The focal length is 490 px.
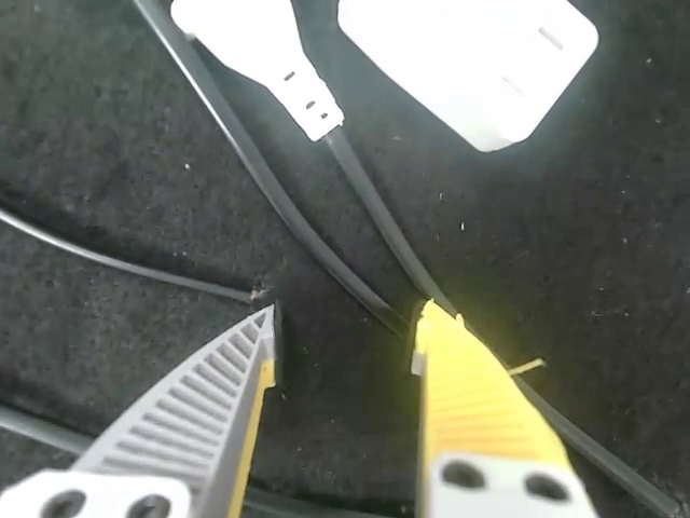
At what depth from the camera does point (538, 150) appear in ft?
0.396

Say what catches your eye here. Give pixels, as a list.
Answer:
- dark cable [368, 200]

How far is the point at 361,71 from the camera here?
0.369 ft

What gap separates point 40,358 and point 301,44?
0.095 m

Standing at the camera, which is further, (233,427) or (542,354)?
(542,354)

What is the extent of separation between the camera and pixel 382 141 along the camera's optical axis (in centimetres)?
11.6

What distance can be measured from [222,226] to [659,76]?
0.114 metres

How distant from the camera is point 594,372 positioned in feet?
0.433

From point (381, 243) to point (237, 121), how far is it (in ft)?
0.144

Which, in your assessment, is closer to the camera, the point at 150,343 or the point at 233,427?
the point at 233,427

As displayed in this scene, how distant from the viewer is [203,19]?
0.315 ft

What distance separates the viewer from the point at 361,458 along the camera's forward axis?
0.423ft

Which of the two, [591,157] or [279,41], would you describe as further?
[591,157]

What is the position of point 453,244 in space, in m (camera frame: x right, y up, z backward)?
(0.030, 0.002, -0.122)

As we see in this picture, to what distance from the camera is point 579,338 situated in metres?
0.130

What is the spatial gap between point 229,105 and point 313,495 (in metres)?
0.100

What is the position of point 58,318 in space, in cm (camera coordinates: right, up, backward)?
(-6.4, -1.6, -11.5)

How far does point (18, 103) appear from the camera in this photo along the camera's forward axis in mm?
107
